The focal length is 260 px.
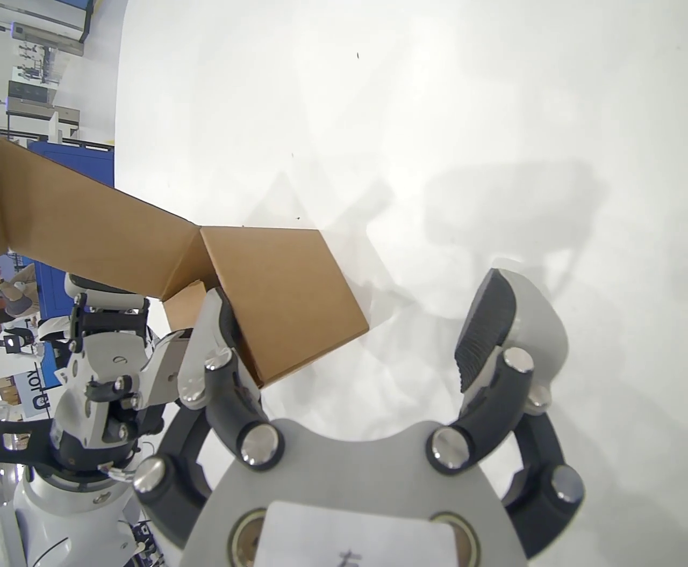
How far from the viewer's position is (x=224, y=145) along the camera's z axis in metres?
0.247

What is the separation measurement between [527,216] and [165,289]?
19.0 centimetres

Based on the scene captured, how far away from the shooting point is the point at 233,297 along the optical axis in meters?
0.111

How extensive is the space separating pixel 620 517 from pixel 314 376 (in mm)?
179

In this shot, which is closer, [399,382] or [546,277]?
[546,277]

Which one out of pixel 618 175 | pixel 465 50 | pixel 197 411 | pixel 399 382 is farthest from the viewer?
pixel 399 382

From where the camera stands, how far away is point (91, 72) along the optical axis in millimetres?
3485

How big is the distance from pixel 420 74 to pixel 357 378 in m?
0.185

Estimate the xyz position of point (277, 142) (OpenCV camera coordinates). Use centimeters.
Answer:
(-6.0, -10.4, 20.1)

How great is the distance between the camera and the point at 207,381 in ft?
0.253

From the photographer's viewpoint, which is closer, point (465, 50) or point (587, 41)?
point (587, 41)

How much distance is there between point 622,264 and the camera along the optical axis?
3.80 inches

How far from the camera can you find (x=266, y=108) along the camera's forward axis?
20.6cm

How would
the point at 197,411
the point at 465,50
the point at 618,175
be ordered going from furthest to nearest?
the point at 465,50
the point at 618,175
the point at 197,411

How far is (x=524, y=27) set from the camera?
105 mm

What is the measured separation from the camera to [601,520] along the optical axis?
104 mm

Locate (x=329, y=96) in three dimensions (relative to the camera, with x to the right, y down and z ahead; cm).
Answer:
(-1.6, -11.8, 16.8)

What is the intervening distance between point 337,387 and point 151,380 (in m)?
0.115

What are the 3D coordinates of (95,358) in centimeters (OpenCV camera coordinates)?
(-17.0, 5.6, 15.6)

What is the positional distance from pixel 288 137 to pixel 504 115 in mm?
145

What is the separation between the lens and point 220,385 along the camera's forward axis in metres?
0.075

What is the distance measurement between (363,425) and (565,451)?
0.111 m

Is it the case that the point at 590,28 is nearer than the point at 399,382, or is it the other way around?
the point at 590,28
